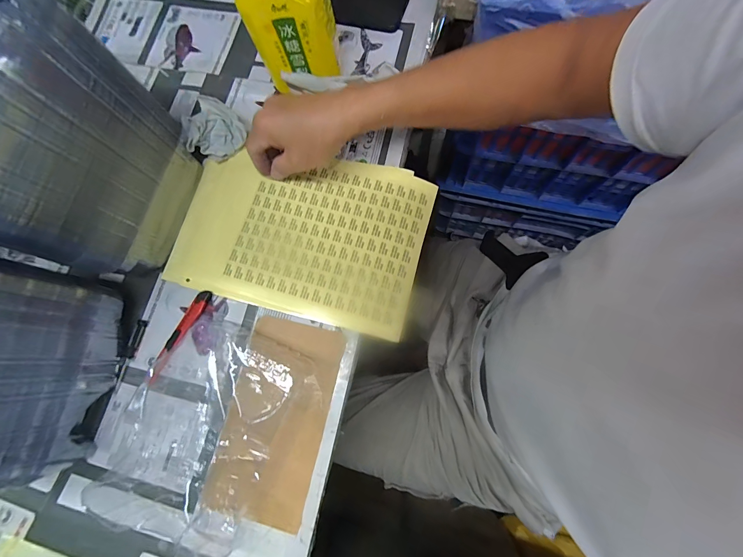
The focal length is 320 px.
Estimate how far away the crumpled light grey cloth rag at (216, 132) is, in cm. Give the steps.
Edge pixels: (187, 119), (245, 140)
True size ≈ 8.3 cm
Size in pixels = √((245 - 187)² + (140 - 119)²) = 62 px
Distance from the camera = focal length × true size / size in pixels = 320 × 8.3 / 62 = 42.8 cm
